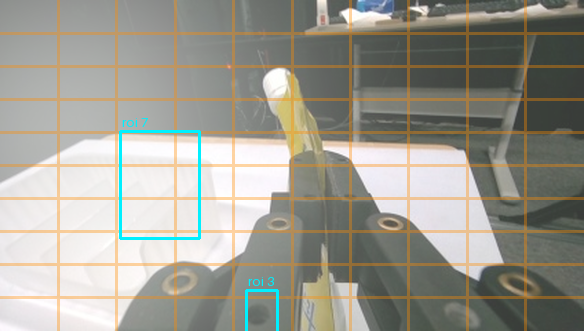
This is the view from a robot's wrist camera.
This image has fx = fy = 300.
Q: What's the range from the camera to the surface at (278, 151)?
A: Estimated at 0.53 m.
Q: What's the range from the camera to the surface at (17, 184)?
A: Looks like 0.33 m.
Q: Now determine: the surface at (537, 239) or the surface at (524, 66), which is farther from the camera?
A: Farther: the surface at (524, 66)
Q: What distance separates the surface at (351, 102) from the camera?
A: That's 2.02 m.
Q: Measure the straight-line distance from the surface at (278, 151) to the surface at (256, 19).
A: Just about 1.69 m.
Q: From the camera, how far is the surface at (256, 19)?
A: Depth: 1.93 m.
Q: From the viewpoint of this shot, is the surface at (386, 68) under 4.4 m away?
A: yep
